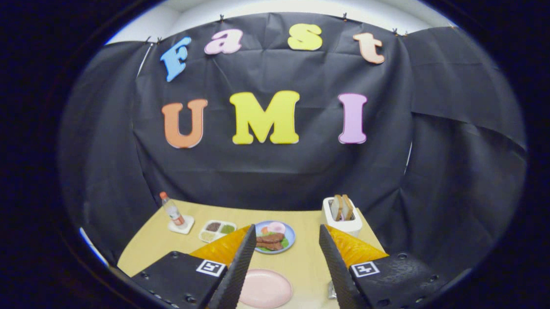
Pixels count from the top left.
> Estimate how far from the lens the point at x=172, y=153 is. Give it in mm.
Roughly 806 millimeters.
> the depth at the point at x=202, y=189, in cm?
Roughly 85.4 centimeters.
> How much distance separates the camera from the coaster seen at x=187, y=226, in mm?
The depth is 579 millimeters.
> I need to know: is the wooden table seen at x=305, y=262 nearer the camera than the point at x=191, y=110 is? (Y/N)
Y
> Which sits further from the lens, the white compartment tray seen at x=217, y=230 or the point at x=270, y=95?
Looks like the point at x=270, y=95.
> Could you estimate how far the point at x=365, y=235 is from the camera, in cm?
It's 51.4 centimeters away.
